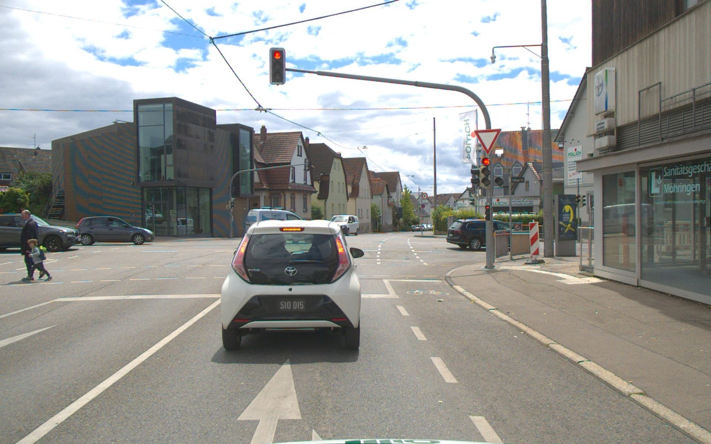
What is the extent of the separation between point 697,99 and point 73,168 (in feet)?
170

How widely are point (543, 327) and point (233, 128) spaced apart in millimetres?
48011

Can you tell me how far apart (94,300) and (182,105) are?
114ft

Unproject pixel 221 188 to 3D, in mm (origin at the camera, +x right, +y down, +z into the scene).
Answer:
(-11897, -2445, 50939)

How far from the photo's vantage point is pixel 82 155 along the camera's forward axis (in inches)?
1957

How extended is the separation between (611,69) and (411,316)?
6719 mm

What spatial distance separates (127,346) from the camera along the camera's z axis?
7.34 meters

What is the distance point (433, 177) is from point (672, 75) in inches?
1952

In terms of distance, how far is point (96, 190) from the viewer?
157ft

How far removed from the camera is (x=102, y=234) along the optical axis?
30.5 m

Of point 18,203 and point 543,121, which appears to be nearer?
point 543,121

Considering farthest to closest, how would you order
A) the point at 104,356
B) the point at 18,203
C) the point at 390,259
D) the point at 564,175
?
the point at 564,175
the point at 18,203
the point at 390,259
the point at 104,356

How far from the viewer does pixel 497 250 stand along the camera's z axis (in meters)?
21.3

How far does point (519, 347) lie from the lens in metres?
7.39

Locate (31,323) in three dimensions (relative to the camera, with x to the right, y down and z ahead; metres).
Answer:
(-5.07, 1.54, 9.20)

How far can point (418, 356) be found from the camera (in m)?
6.70

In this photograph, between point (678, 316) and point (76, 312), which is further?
point (76, 312)

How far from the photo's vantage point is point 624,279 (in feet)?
40.3

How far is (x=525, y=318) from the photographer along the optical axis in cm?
929

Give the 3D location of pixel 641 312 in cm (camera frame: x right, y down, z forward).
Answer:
(432, 139, 924)

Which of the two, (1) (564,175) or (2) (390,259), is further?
(1) (564,175)

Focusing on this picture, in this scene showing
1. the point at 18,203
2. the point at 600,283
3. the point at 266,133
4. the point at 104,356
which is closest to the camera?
the point at 104,356

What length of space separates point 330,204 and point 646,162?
67.4 meters
